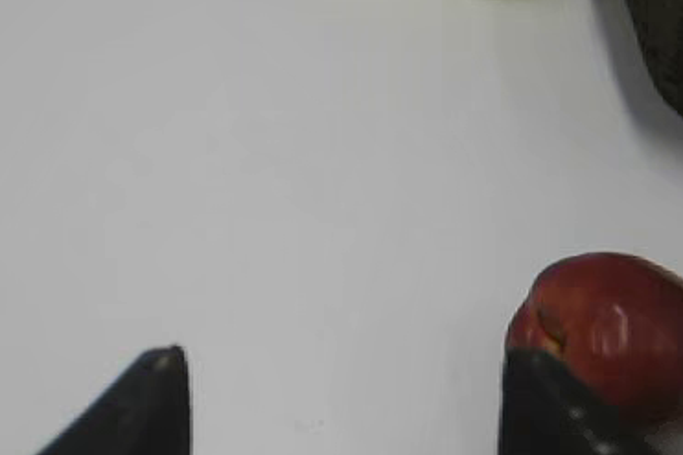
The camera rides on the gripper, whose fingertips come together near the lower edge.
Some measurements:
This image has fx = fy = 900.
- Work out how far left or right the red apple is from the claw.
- 10.5 centimetres to the right
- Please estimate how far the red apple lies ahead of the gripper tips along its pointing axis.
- Around 18.2 centimetres
